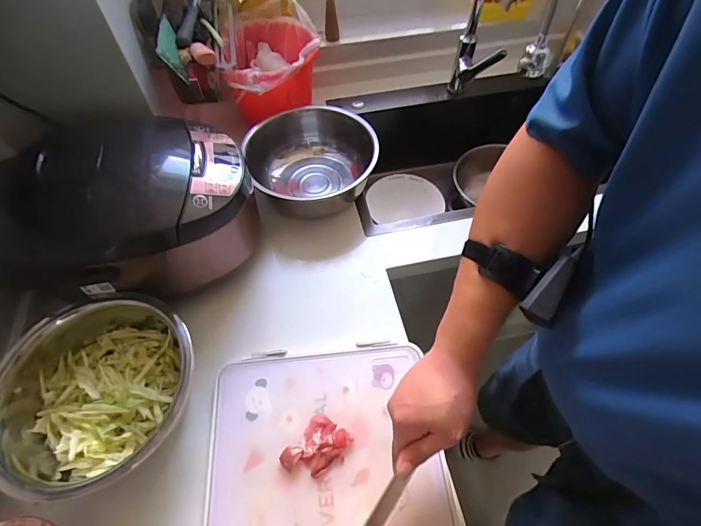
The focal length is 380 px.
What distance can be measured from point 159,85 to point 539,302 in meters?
0.717

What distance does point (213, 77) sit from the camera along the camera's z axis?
0.675 m

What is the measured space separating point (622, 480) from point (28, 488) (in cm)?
62.5

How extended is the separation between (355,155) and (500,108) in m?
0.578

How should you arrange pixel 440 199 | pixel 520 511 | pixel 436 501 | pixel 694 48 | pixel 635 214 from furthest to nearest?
pixel 440 199, pixel 520 511, pixel 436 501, pixel 635 214, pixel 694 48

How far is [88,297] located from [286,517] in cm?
41.9

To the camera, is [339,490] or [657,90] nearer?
[657,90]

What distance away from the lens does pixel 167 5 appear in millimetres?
694

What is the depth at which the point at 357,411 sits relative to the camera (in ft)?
1.774

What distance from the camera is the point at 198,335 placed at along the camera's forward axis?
0.685 metres

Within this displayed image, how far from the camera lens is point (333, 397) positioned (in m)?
0.559

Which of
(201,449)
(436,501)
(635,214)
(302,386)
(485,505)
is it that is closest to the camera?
(635,214)

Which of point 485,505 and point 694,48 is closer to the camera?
point 694,48

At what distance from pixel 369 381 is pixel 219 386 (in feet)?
0.726

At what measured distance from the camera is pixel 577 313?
36.0 cm

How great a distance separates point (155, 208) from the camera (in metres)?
0.673

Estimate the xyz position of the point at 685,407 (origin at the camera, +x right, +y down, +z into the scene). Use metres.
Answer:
(0.225, 0.097, 0.255)

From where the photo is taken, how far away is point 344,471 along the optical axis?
0.501 m

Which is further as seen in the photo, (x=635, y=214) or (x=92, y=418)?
(x=92, y=418)

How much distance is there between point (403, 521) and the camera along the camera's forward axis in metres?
0.462

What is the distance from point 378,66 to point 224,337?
0.819m

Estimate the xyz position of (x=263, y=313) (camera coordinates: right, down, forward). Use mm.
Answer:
(-165, 96, 722)

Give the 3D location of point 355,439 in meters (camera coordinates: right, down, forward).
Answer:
(0.007, 0.243, 0.521)
